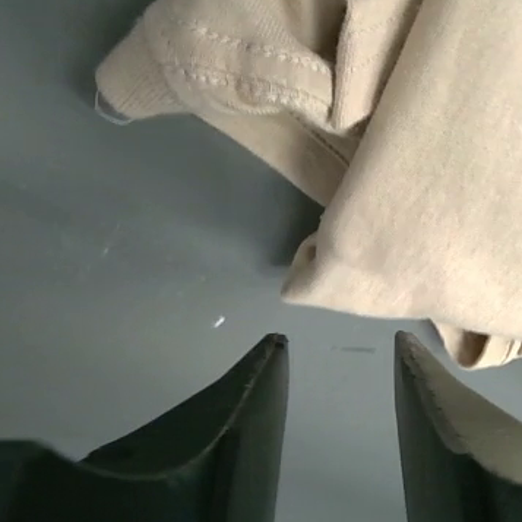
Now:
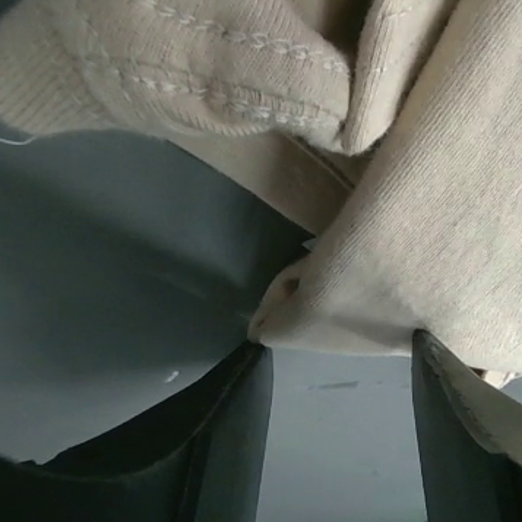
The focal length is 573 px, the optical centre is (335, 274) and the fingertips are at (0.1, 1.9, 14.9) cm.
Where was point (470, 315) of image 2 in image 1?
[456, 278]
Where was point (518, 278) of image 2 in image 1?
[489, 242]
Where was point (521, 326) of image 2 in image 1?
[501, 289]
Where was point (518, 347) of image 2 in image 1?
[503, 310]
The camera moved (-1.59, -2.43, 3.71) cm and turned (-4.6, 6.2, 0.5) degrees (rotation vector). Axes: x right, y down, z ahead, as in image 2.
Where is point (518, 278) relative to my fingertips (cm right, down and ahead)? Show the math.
Match in image 1: (489, 242)
Lens distortion: small
With the camera's turn undone = (489, 242) rotated by (4.6, -6.2, -0.5) degrees = (425, 196)
Shift in x = 425 - 518 = -93 px
Pixels from centre = 425 - 335 = 90 px
Depth = (focal length * move right - pixels from centre * move ahead) / shift = (573 * (-1.59) - 90 * 3.71) / (-93) = (-911.07 - 333.9) / (-93) = -1244.97 / (-93) = 13.4 cm
Right of the camera = (x - centre x) * depth / focal length = (518 - 335) * 13.4 / 573 = 4.3 cm
Down from the camera = (y - centre y) * depth / focal length = (278 - 274) * 13.4 / 573 = 0.1 cm
Offset = (right, down, depth) - fingertips = (4.3, 0.1, 13.4) - (0.1, 1.9, 14.9) = (4.2, -1.8, -1.5) cm
Is that point where the fingertips would close? no
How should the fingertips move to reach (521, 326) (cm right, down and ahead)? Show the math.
Match in image 1: (501, 289)
Lens distortion: small
With the camera's turn undone = (501, 289) rotated by (4.6, -6.2, -0.5) degrees = (436, 242)
Shift in x = 436 - 521 = -85 px
Pixels from centre = 436 - 335 = 101 px
Depth = (focal length * move right - pixels from centre * move ahead) / shift = (573 * (-1.59) - 101 * 3.71) / (-85) = (-911.07 - 374.71) / (-85) = -1285.78 / (-85) = 15.1 cm
Right of the camera = (x - centre x) * depth / focal length = (521 - 335) * 15.1 / 573 = 4.9 cm
Down from the camera = (y - centre y) * depth / focal length = (326 - 274) * 15.1 / 573 = 1.4 cm
Offset = (right, down, depth) - fingertips = (4.9, 1.4, 15.1) - (0.1, 1.9, 14.9) = (4.8, -0.5, 0.2) cm
Is that point where the fingertips would close? maybe
